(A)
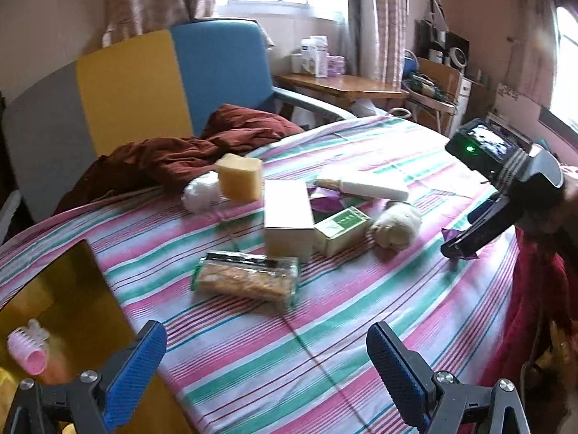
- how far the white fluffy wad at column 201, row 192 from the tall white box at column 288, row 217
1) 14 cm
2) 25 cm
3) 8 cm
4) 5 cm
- 1
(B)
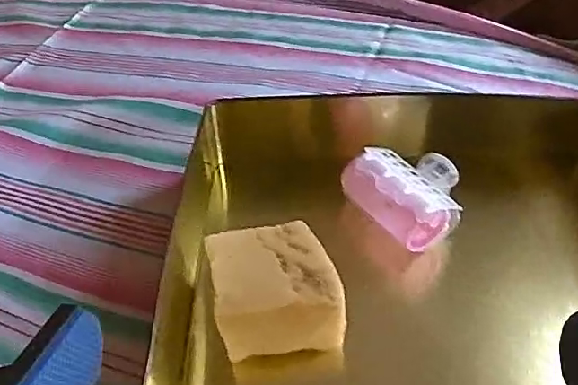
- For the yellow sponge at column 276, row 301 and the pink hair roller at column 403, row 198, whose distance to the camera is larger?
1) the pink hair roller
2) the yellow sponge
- 1
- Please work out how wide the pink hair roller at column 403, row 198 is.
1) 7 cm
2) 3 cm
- 1
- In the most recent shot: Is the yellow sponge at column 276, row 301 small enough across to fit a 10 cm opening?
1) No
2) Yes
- 2
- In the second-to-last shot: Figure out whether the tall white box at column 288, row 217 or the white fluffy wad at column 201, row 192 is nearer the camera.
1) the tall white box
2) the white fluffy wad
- 1
